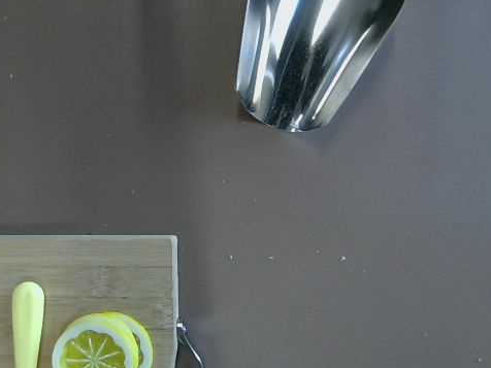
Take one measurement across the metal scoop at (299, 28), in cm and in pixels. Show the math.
Physical size ≈ 8.9 cm
Endpoints: (244, 20), (380, 41)
Size in pixels = √((380 − 244)² + (41 − 20)²) = 138 px
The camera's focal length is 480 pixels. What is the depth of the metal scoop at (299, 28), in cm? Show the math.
Distance from the camera = focal length × physical size / size in pixels = 480 × 8.9 / 138 = 31.0 cm
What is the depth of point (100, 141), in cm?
35.2
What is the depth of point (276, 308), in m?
0.350
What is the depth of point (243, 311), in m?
0.351
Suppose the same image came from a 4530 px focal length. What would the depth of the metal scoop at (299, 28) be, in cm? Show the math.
Distance from the camera = focal length × physical size / size in pixels = 4530 × 8.9 / 138 = 292.2 cm
